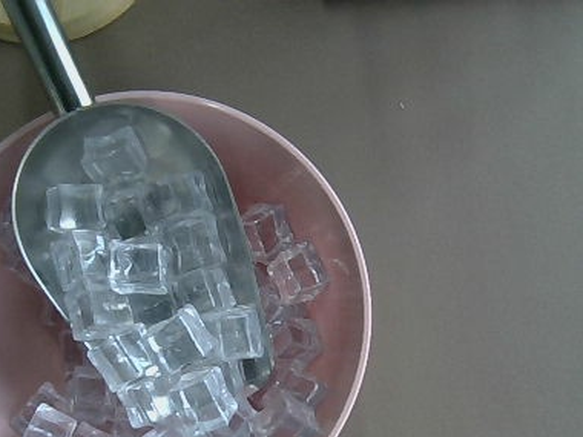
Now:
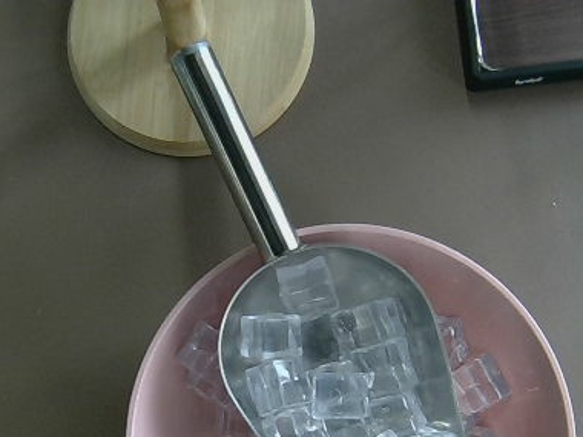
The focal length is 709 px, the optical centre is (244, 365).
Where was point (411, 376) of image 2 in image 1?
[218, 254]
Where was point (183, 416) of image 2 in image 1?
[0, 299]
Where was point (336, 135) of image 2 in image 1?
[186, 28]
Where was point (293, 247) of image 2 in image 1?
[86, 104]
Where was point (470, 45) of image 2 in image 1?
out of view
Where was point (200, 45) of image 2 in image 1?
out of view
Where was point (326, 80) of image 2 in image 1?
out of view
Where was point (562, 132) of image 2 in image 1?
[414, 33]
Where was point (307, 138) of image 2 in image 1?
[157, 30]
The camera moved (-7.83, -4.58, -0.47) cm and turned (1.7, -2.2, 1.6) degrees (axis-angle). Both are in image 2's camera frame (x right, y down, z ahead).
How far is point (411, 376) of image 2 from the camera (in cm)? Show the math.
Same point in image 1: (218, 254)
Lens distortion: small
With the camera's turn undone = (218, 254) rotated by (-1.7, 2.2, -1.6) degrees = (243, 276)
Shift in x = 243 - 411 = -168 px
Pixels from centre = 243 - 244 = -1 px
Depth = (focal length * move right - pixels from centre * move ahead) / shift = (709 * (-7.83) - (-1) * (-0.47)) / (-168) = (-5551.47 - 0.47) / (-168) = -5551.94 / (-168) = 33.0 cm
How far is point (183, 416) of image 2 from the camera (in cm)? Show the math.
Same point in image 1: (0, 299)
Lens distortion: small
With the camera's turn undone = (0, 299) rotated by (-1.7, 2.2, -1.6) degrees = (29, 327)
Shift in x = 29 - 183 = -154 px
Pixels from centre = 29 - 244 = -215 px
Depth = (focal length * move right - pixels from centre * move ahead) / shift = (709 * (-7.83) - (-215) * (-0.47)) / (-154) = (-5551.47 - 101.05) / (-154) = -5652.52 / (-154) = 36.7 cm
